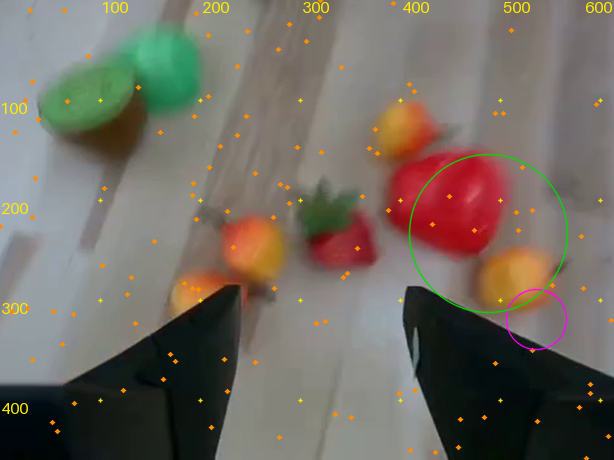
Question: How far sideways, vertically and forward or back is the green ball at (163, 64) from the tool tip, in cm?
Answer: left 7.5, then up 6.1, then forward 13.8

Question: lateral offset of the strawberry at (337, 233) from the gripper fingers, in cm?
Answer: right 1.3

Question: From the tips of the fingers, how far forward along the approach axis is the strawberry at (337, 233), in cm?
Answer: 7.9

